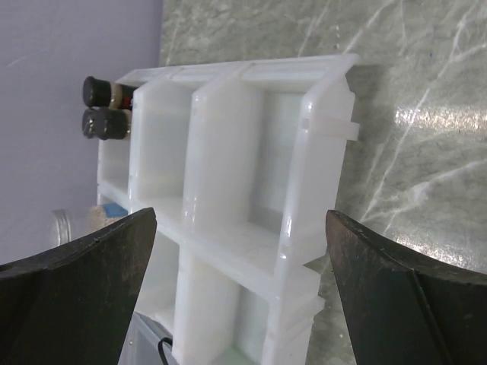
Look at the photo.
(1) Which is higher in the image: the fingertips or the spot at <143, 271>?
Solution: The fingertips are higher in the image.
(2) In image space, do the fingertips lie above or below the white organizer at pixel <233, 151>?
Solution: The fingertips appear below the white organizer at pixel <233, 151> in the image.
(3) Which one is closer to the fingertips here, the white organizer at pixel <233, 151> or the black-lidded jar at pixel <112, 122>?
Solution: The white organizer is the nearer one.
